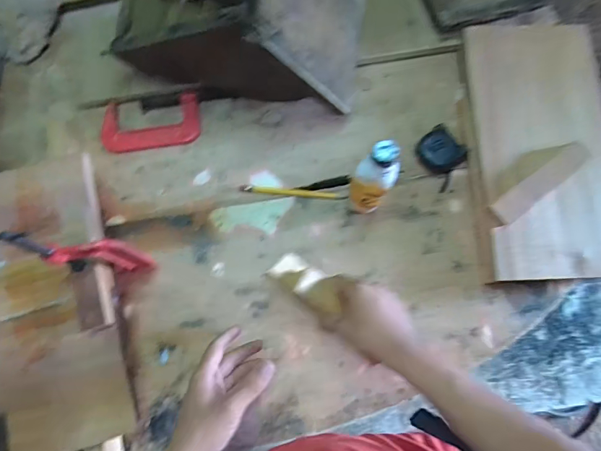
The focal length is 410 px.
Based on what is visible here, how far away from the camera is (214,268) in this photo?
65.3 cm

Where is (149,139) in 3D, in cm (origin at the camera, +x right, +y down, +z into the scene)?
(-26.1, -14.9, 69.6)

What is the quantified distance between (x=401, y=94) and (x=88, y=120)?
547mm

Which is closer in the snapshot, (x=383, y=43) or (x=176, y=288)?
(x=176, y=288)

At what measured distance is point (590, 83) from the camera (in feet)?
2.196

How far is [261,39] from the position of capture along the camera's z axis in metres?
0.474

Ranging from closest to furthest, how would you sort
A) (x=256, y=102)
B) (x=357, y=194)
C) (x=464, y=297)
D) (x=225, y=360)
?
(x=225, y=360) < (x=357, y=194) < (x=464, y=297) < (x=256, y=102)

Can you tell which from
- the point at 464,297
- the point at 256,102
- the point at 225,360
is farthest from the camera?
the point at 256,102

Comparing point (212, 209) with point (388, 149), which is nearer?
point (388, 149)

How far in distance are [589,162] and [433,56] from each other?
300 mm

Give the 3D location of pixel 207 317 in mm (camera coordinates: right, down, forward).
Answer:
(-147, 145, 639)

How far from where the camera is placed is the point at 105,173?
685 millimetres

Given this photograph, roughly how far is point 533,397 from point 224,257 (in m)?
0.513

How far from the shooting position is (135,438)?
23.39 inches

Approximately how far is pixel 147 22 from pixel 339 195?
0.416m

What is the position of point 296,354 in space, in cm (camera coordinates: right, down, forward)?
(-0.7, 19.6, 62.1)

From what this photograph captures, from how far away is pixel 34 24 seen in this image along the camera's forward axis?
27.85 inches

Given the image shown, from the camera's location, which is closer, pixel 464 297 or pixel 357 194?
pixel 357 194

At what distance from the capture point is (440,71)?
0.723 meters

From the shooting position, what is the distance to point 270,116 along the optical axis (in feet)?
2.325

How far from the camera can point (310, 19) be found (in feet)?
1.817

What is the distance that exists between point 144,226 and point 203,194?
0.109m

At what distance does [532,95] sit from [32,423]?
88.7cm
